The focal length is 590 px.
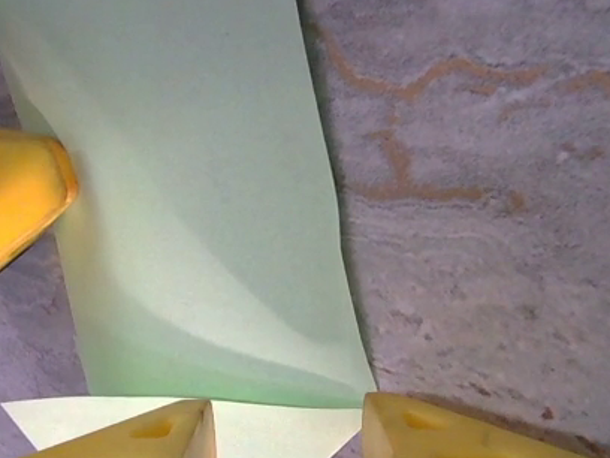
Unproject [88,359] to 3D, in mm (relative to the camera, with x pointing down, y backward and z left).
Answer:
(38, -171, 63)

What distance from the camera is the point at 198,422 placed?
8.1 centimetres

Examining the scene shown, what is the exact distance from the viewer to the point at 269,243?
0.347 ft

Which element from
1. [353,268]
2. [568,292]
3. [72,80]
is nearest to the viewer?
[568,292]

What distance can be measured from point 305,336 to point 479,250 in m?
0.040

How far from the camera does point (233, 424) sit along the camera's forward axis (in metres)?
0.133

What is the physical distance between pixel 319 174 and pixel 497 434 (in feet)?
0.147

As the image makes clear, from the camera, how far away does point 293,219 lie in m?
0.100

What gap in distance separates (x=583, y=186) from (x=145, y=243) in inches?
3.63

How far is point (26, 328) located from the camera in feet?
0.635

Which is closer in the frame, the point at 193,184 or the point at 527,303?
the point at 527,303

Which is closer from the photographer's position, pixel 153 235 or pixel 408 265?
pixel 408 265

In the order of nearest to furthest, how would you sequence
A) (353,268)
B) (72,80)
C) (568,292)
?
(568,292), (353,268), (72,80)

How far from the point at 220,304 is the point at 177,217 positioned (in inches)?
0.79

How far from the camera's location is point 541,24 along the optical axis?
6.6 cm

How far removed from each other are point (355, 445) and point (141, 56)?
0.084 m

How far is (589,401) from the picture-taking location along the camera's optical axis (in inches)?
3.11

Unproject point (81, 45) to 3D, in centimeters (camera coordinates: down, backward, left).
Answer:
(-3.9, -12.0, 4.7)

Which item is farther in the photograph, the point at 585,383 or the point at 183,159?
the point at 183,159

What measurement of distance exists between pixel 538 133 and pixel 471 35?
0.014 m

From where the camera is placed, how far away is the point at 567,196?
7.1 centimetres

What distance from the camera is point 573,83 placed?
6.6cm

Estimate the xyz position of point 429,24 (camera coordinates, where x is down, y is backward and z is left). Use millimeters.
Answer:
(-26, -74, -16)
